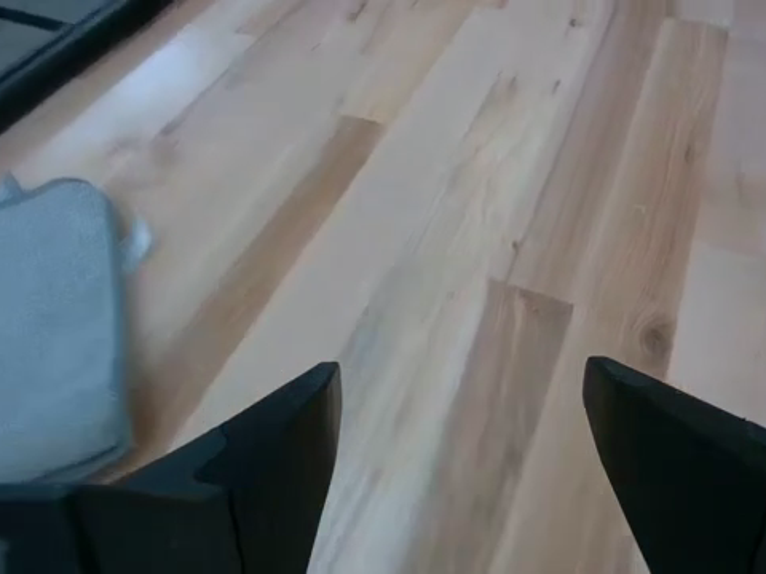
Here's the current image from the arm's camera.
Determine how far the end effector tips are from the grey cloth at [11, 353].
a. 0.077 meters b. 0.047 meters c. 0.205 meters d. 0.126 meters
c
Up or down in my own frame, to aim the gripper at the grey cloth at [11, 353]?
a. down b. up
a
